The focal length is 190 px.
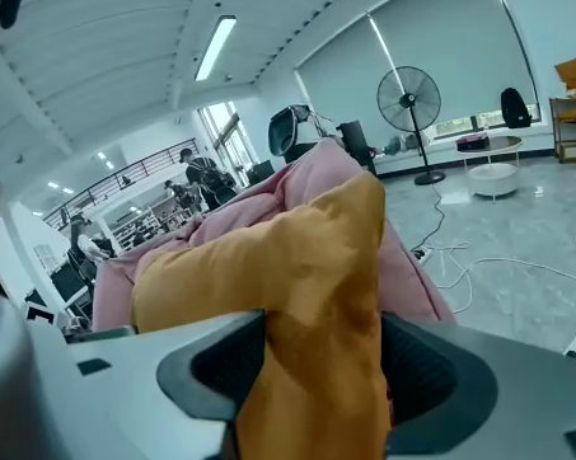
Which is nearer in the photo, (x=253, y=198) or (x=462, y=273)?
(x=253, y=198)

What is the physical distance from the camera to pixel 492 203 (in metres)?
1.041

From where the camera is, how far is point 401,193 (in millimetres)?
2112

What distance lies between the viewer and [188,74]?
7.704 feet

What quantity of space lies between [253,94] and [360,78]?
2.508 m

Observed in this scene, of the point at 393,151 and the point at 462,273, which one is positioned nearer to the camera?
the point at 462,273

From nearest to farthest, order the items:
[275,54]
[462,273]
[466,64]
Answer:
[462,273] → [466,64] → [275,54]

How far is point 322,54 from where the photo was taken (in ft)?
8.363

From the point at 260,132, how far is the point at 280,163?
1045 mm

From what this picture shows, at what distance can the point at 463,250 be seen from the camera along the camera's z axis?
90.7 cm

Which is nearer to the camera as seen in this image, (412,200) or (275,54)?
(412,200)

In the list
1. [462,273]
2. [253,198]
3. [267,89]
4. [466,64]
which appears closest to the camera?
[253,198]

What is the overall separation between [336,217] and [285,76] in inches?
170.31

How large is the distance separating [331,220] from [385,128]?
3344mm

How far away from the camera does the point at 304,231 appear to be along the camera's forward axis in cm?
11.4

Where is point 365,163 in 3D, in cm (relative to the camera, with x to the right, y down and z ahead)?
(106.6, -93.3, 242.0)

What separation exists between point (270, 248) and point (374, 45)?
11.458ft

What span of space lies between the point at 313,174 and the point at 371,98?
3255 millimetres

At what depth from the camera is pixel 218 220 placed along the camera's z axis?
0.329 meters

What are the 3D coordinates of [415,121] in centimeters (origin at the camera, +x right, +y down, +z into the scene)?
(150.2, -131.8, 178.6)

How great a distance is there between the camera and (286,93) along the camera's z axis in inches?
135.33

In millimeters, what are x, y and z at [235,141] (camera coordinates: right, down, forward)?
(-1578, -2554, 5277)

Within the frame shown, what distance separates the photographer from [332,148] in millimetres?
258
